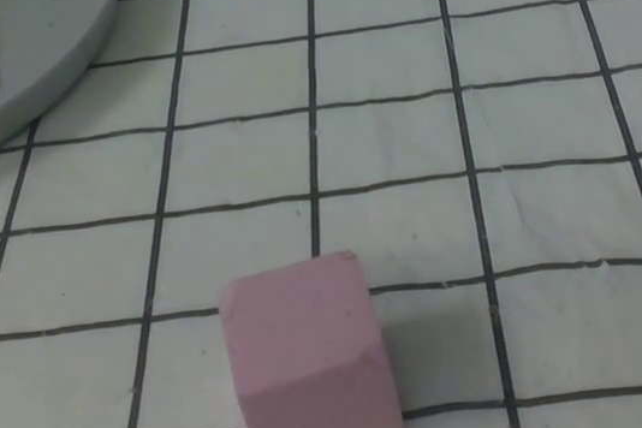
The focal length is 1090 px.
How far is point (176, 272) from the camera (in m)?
0.317
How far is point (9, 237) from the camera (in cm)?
33.7
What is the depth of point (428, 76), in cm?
36.5
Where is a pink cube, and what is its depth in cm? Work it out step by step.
Position in the image: (305, 357)
Edge pixels: (234, 384), (385, 344)
Size in the image = sqrt((385 - 234)^2 + (384 - 344)^2) = 156 px
True size ≈ 3.5 cm
Distance = focal length * true size / size in the image = 1090 * 3.5 / 156 = 24.5 cm
